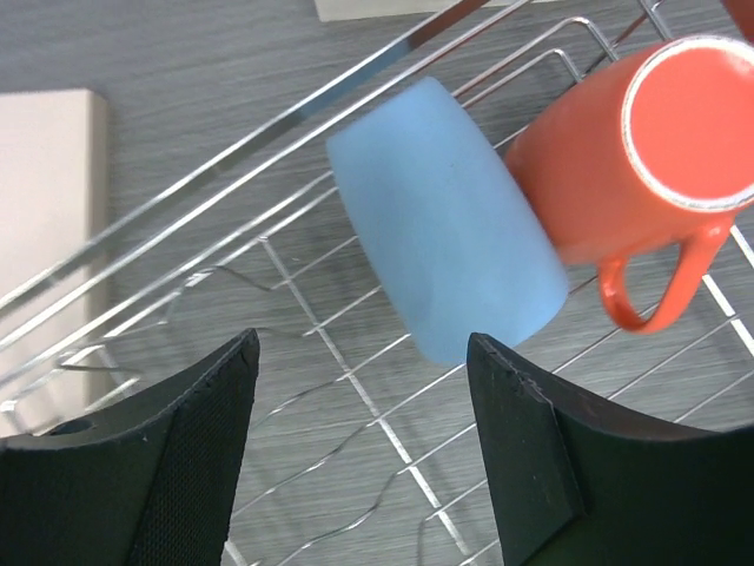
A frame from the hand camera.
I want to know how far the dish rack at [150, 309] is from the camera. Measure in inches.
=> Somewhere near 11.2 inches.
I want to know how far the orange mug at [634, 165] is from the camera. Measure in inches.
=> Somewhere near 5.7 inches.
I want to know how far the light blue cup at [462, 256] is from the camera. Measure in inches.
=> Somewhere near 6.9 inches.
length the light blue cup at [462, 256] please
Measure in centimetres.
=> About 10.5 centimetres, I think.
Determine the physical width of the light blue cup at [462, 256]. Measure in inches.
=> About 2.6 inches, judging by the image.
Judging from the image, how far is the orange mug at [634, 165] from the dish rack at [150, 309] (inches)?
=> It's about 10.5 inches.
